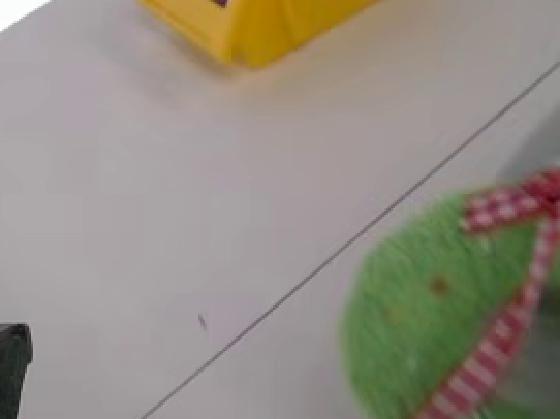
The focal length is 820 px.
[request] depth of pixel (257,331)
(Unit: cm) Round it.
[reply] 36
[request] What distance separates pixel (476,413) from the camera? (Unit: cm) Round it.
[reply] 18
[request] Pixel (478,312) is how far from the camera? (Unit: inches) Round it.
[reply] 7
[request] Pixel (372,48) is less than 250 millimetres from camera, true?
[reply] No.
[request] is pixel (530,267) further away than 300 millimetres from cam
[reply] No.
